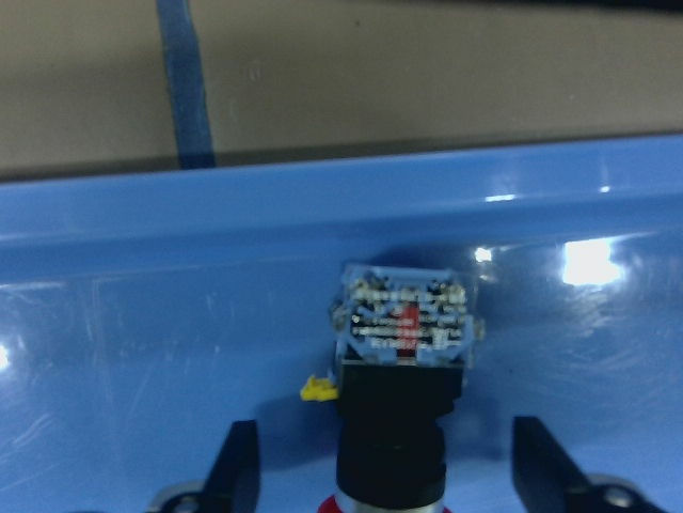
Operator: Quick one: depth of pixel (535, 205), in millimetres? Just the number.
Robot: 130
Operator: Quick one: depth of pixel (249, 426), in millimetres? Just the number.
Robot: 139
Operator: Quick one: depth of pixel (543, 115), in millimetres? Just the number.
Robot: 150
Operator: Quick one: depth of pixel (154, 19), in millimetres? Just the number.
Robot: 141
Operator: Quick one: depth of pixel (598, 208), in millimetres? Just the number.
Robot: 135
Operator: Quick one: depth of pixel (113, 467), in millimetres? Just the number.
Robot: 149
